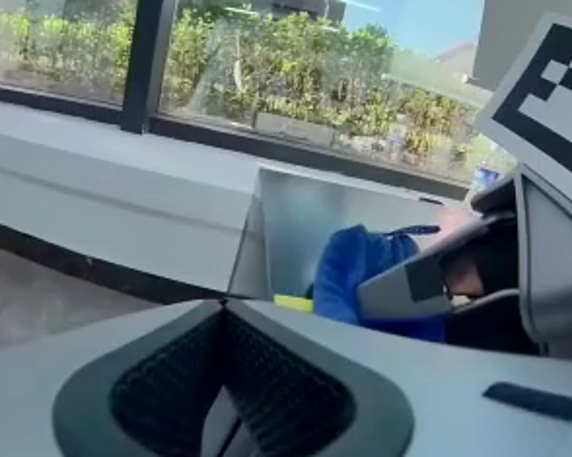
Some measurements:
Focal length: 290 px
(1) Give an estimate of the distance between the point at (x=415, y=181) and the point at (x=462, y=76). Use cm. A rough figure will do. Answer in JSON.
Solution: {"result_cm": 41}
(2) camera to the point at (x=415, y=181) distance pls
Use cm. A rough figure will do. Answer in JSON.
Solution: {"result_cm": 97}
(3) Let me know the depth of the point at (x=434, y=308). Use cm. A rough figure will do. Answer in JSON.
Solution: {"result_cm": 14}
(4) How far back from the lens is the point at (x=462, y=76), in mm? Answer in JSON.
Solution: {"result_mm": 904}
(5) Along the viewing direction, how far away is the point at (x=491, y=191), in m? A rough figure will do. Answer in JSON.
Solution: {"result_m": 0.12}
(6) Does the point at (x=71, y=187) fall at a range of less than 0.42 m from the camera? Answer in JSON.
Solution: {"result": false}
